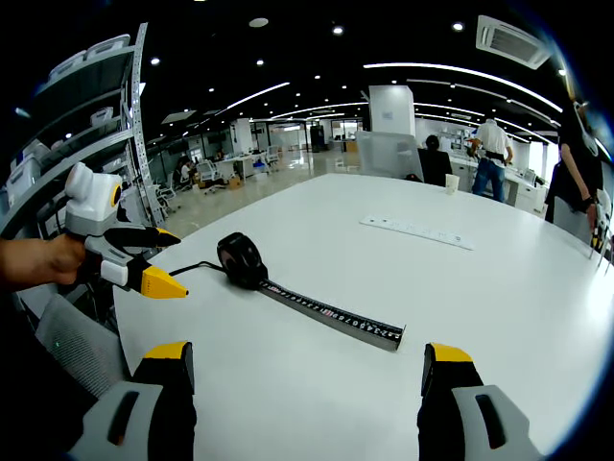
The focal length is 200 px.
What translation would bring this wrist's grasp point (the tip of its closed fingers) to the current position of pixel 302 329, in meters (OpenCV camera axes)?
(-0.013, 0.048, 0.123)

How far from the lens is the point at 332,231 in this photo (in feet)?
1.575

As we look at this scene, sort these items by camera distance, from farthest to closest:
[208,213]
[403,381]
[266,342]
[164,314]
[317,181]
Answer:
[208,213] → [317,181] → [164,314] → [266,342] → [403,381]

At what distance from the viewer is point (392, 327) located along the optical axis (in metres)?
0.216

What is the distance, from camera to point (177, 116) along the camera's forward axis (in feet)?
12.075

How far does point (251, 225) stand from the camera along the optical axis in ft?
1.872

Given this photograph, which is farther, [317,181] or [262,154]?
[262,154]

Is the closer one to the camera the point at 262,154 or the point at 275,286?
the point at 275,286

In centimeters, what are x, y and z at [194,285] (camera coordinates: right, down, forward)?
(-22.3, 7.8, 34.4)

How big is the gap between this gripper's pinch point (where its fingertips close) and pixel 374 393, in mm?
117

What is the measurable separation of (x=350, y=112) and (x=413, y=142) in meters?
5.150

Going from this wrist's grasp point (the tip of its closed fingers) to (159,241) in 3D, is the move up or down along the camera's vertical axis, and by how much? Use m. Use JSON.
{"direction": "up", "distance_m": 0.067}

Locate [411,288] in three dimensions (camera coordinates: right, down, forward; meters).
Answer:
(0.162, 0.068, 0.289)

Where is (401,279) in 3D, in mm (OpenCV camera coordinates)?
(154, 56, 312)

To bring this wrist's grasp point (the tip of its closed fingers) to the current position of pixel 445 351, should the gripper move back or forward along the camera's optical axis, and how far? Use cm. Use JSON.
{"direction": "back", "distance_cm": 4.7}

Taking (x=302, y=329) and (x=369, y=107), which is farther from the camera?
(x=369, y=107)

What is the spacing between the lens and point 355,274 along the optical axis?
13.31 inches

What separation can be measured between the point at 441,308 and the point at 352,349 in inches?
5.87

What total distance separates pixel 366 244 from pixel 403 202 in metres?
0.334

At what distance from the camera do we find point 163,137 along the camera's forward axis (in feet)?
13.739

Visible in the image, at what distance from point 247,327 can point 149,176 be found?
3.010 ft

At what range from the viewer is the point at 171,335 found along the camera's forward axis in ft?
0.778

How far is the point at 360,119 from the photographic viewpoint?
5.049 meters

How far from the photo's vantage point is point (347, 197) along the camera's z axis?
0.713 m

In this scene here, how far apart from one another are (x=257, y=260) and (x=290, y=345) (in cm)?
14.5

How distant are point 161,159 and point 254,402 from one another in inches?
251.91

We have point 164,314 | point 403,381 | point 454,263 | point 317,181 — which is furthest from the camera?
point 317,181
